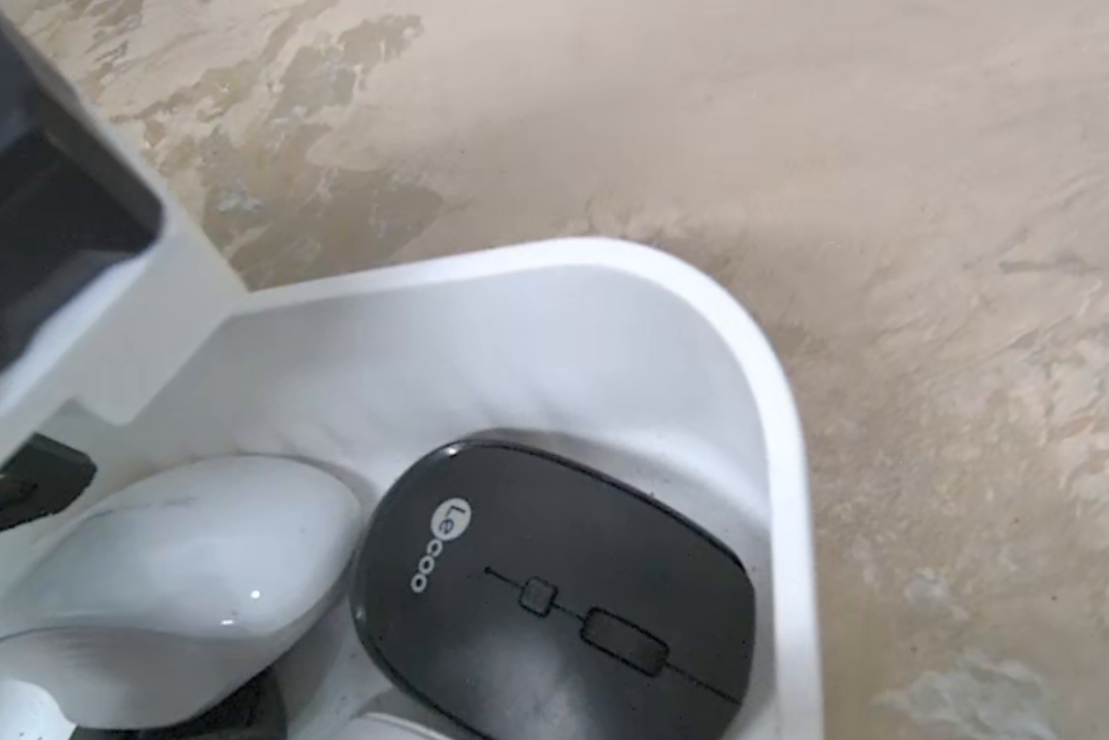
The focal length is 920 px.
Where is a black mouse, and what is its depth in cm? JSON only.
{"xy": [555, 606], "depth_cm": 18.9}
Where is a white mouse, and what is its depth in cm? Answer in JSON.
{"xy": [193, 572], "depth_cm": 22.5}
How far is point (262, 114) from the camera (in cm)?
35.2
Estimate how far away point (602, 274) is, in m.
0.18
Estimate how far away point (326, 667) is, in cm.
23.5
